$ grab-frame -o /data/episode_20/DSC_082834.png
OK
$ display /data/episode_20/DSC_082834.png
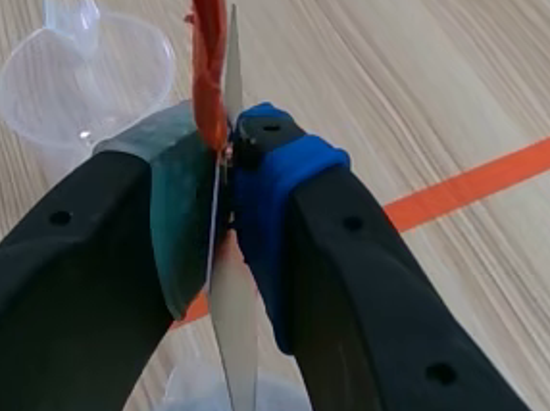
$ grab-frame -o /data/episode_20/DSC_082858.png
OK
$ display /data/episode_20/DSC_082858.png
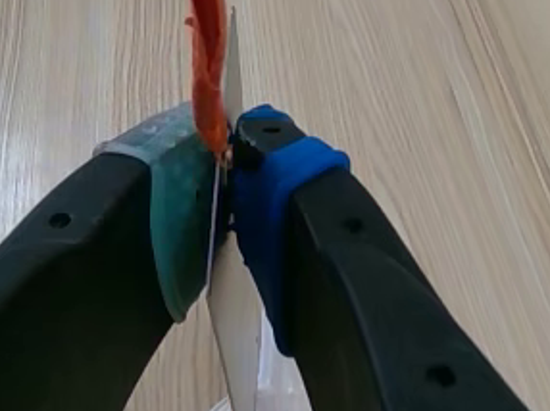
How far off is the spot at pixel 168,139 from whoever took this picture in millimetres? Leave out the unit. 109
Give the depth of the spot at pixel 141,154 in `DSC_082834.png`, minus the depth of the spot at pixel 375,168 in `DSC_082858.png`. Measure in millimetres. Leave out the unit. -361
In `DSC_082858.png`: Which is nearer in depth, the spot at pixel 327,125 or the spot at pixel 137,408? spot at pixel 137,408
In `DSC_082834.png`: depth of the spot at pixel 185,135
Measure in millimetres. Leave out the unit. 110
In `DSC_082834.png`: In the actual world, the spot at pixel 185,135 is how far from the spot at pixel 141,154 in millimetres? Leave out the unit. 9
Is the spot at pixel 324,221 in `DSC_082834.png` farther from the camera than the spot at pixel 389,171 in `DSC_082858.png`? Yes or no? no
